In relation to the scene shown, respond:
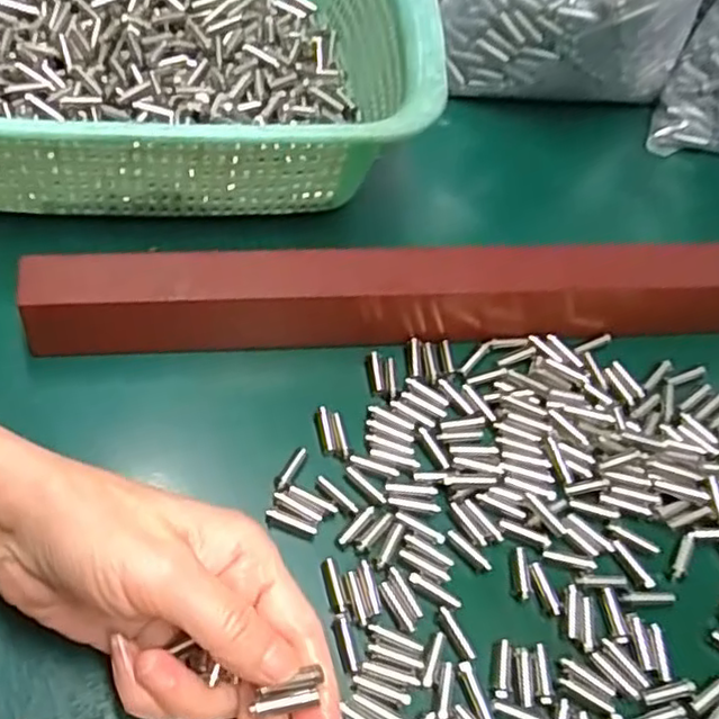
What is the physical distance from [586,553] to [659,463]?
0.057 metres

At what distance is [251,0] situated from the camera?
1.433ft

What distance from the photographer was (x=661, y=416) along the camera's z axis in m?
0.353

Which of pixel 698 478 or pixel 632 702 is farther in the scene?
pixel 698 478

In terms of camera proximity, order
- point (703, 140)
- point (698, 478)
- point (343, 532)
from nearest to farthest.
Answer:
point (343, 532) < point (698, 478) < point (703, 140)

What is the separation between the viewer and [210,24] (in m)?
0.414

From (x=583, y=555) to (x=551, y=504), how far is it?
2.3 centimetres

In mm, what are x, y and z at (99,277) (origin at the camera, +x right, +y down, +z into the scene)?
(-109, -33, 293)

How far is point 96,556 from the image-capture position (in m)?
0.196

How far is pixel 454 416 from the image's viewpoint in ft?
1.088

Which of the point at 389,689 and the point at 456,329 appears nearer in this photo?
the point at 389,689

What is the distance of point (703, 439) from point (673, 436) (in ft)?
0.046

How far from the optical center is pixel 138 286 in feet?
0.967

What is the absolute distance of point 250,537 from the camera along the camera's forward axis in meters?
0.226

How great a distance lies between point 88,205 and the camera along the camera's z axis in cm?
34.2

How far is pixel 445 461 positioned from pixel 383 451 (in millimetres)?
27

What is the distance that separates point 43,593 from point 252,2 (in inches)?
14.11

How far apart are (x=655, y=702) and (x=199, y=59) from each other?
1.216 feet

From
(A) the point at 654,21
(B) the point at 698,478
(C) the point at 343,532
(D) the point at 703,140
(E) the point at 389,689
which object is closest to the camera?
(E) the point at 389,689

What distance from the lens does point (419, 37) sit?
1.176 ft

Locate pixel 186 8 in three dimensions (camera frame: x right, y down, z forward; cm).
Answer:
(-10.1, -19.6, 42.0)

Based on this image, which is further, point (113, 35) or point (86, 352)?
point (113, 35)

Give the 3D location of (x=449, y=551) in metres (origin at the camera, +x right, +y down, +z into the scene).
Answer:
(0.034, 0.078, 0.294)
